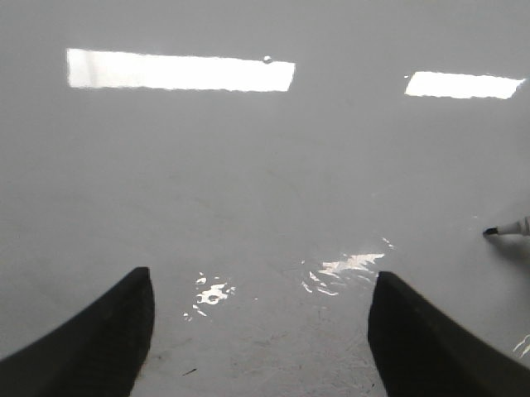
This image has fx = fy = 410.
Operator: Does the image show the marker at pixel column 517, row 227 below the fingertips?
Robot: No.
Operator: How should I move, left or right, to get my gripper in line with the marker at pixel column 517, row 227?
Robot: Right.
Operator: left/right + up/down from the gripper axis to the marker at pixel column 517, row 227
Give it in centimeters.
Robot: Right by 18.8 centimeters, then down by 6.6 centimeters.
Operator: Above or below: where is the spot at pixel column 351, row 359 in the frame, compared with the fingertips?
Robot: Below.
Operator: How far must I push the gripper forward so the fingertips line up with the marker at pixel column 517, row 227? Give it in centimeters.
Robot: 17.1 centimeters.
